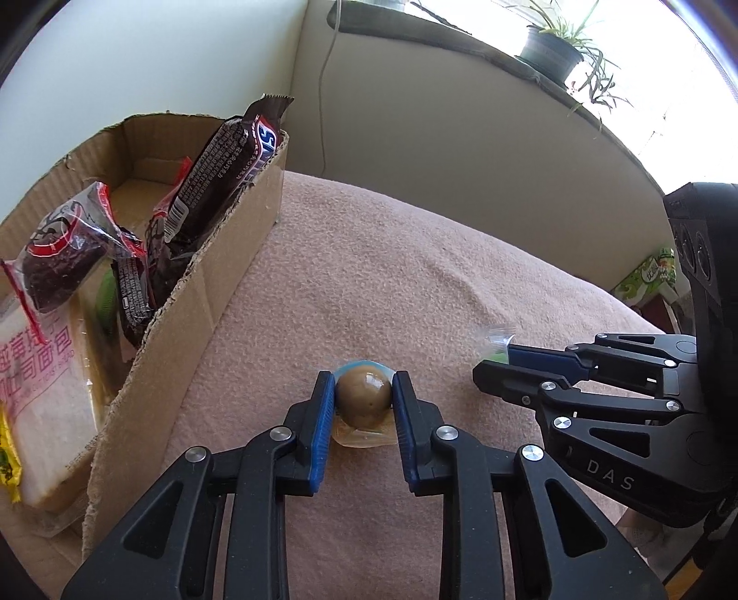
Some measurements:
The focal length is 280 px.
The camera's distance to the cardboard box at (x=222, y=296) comes out to 12.2 centimetres.
In this image, the depth of pixel (x=473, y=408) is roughly 14.2 centimetres.
The camera sees the pink blanket at (x=415, y=254) at a depth of 19.2 centimetres.
The scene depth at pixel (x=466, y=144) is 49.9 centimetres.
In camera coordinates, the brown braised egg at (x=365, y=399) has a depth of 11.1 centimetres.
A string stretched from pixel (x=215, y=114) to the brown braised egg at (x=365, y=399) would measure 40.2 centimetres.
Along the camera's viewing axis, pixel (x=199, y=179) is 8.7 centimetres out.
